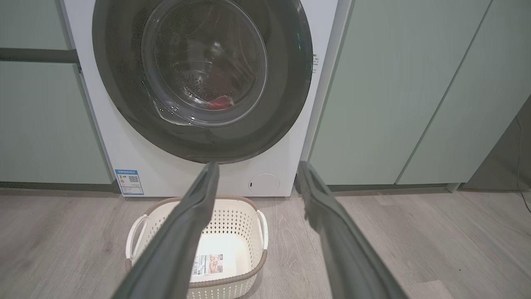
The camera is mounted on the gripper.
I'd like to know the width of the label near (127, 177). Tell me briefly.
roughly 2.9 in
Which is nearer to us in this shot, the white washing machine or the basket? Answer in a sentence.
The white washing machine sits closer.
